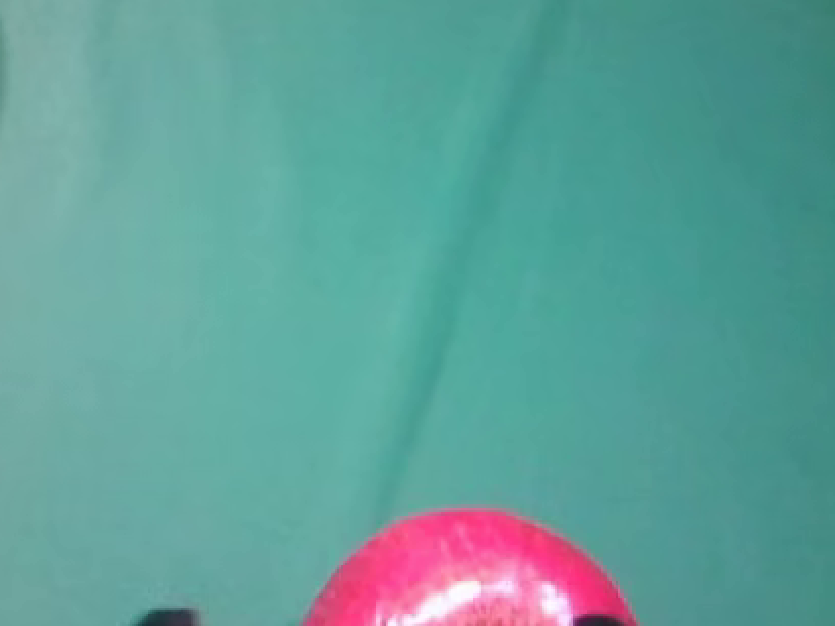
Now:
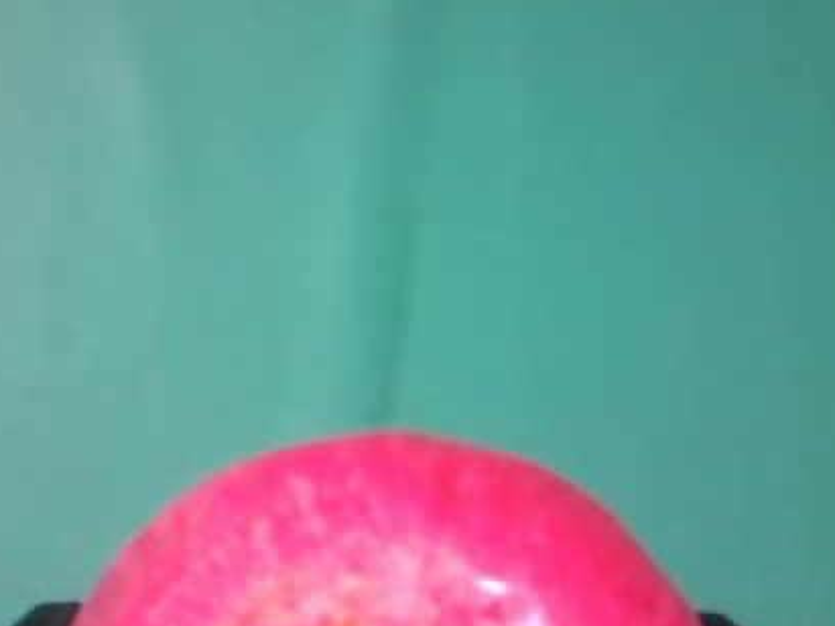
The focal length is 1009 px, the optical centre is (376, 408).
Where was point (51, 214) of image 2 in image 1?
[151, 199]
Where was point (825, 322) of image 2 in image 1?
[668, 356]
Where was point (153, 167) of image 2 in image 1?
[228, 179]
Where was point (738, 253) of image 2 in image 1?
[618, 302]
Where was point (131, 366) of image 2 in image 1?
[196, 313]
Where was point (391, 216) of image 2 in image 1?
[390, 240]
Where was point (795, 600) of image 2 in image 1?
[620, 529]
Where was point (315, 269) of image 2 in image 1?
[333, 267]
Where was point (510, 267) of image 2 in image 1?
[467, 287]
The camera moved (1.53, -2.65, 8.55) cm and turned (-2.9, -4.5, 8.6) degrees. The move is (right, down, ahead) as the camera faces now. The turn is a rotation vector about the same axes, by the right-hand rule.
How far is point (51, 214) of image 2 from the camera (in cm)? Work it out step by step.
In image 1: (151, 199)
Lens distortion: small
Corrected for the turn = (151, 199) rotated by (2.9, 4.5, -8.6) degrees = (198, 179)
Shift in x = 198 - 51 = 147 px
Pixels from centre = 198 - 376 = -178 px
Depth = (focal length * move right - pixels from centre * move ahead) / shift = (1009 * 1.53 - (-178) * 8.55) / 147 = (1543.77 - (-1521.9)) / 147 = 3065.67 / 147 = 20.9 cm
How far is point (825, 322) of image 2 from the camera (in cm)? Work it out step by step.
In image 1: (668, 356)
Lens distortion: small
Corrected for the turn = (668, 356) rotated by (2.9, 4.5, -8.6) degrees = (742, 252)
Shift in x = 742 - 825 = -83 px
Pixels from centre = 742 - 376 = 366 px
Depth = (focal length * move right - pixels from centre * move ahead) / shift = (1009 * 1.53 - 366 * 8.55) / (-83) = (1543.77 - 3129.3) / (-83) = -1585.53 / (-83) = 19.1 cm
